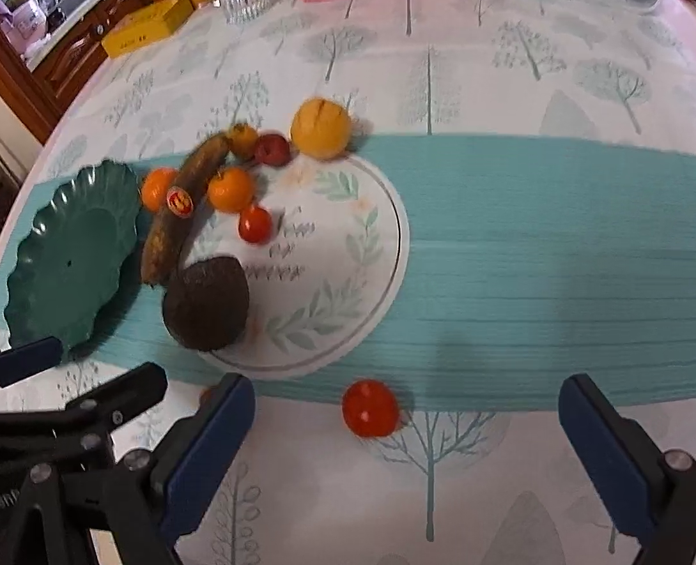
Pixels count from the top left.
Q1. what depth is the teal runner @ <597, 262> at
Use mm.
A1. 241 millimeters

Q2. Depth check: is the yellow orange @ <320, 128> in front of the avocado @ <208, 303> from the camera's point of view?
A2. no

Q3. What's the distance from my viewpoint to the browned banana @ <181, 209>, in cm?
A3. 30.6 centimeters

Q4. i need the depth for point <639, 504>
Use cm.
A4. 5.5 centimeters

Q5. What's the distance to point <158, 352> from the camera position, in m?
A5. 0.291 meters

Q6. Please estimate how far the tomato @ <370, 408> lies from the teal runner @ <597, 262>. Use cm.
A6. 19.0 centimeters

